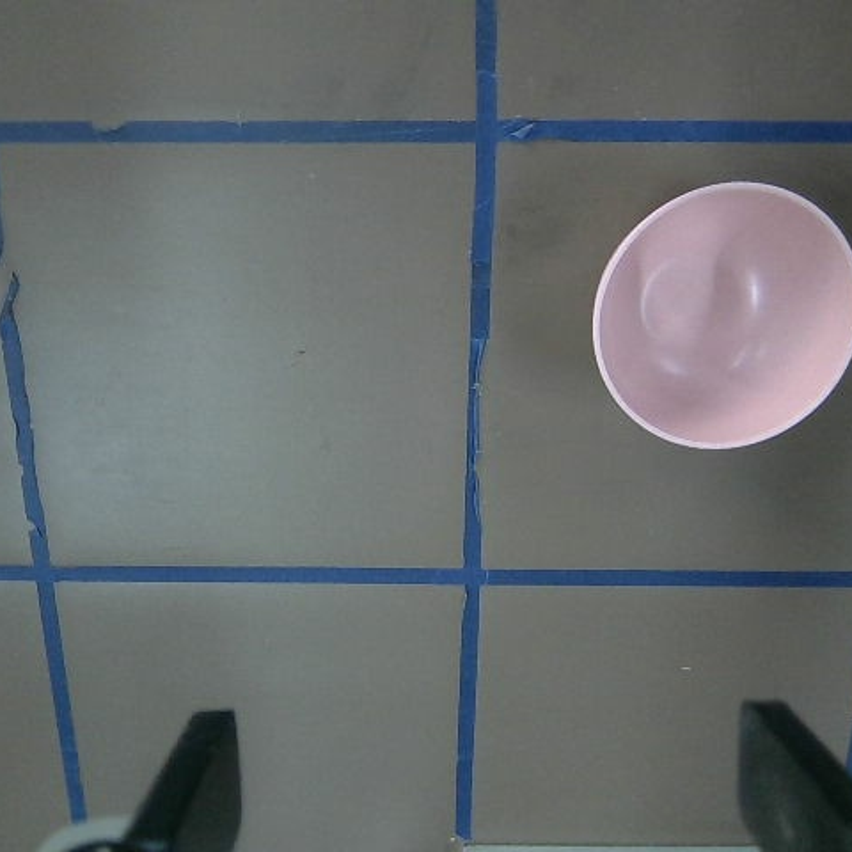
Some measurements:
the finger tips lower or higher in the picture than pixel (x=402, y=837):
higher
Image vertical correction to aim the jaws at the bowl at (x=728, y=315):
up
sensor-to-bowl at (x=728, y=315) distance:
41.2cm
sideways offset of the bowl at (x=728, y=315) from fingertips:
13.9cm right
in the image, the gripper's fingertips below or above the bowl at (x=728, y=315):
below
